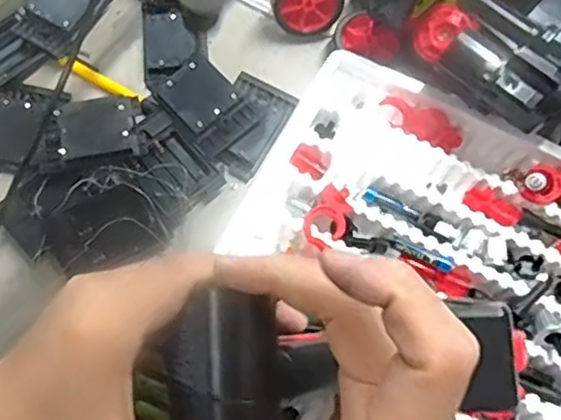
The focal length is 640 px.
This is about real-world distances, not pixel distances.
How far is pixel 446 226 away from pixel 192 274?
0.917 ft

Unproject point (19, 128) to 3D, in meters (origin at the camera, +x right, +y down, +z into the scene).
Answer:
(-0.208, -0.065, 0.482)

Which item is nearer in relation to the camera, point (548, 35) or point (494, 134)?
point (548, 35)

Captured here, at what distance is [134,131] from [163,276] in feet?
0.875

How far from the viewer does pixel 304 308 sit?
0.672 ft

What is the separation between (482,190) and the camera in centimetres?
48.0

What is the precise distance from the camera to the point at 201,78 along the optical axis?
49.5 cm

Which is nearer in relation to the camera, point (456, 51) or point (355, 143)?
point (456, 51)

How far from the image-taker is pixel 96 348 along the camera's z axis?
0.740 feet

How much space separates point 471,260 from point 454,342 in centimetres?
30.2

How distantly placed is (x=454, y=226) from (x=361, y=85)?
5.13 inches

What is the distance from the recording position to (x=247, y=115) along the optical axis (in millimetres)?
490

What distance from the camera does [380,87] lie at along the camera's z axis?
0.498 metres

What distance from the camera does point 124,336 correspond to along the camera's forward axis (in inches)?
8.97

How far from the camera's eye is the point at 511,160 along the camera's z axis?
19.21 inches

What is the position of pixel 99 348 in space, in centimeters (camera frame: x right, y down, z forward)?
(-6.6, 5.0, 22.6)

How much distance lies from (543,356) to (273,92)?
268 mm

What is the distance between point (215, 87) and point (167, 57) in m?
0.054

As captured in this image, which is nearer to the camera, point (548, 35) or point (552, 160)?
point (548, 35)

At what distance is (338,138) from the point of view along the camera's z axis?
0.497 metres

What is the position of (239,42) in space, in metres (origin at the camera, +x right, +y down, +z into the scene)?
(-0.037, -0.145, 0.541)
